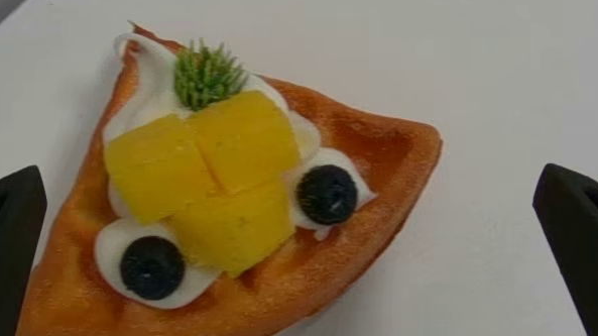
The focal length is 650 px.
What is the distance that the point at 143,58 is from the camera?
0.505 feet

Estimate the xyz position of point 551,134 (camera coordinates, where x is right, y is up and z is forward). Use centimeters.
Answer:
(7.2, 0.9, 19.3)

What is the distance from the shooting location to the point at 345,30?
0.202 metres

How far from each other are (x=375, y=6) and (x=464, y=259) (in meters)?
0.081

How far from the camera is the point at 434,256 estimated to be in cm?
18.4

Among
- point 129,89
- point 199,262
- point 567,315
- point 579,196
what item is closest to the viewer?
point 579,196

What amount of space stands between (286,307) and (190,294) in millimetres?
23

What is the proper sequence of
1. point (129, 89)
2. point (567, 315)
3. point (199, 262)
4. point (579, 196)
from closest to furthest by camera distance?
point (579, 196)
point (199, 262)
point (129, 89)
point (567, 315)

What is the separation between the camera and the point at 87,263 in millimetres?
144

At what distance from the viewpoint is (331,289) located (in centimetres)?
15.0

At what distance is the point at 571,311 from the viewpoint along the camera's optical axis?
18.0 centimetres

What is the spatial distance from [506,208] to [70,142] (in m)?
0.129

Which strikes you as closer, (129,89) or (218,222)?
(218,222)

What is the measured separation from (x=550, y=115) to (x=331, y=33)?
68 mm

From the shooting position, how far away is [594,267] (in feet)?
0.337

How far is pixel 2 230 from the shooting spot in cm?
9.5

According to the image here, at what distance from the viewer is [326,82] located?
0.648 ft

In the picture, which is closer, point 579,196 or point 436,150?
point 579,196

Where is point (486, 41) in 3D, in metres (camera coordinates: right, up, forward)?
(0.055, 0.037, 0.201)

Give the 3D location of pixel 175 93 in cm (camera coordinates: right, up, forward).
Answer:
(-2.7, 1.6, 14.3)

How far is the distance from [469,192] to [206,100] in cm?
8.6

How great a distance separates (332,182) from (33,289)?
0.239 feet

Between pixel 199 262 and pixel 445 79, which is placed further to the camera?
pixel 445 79
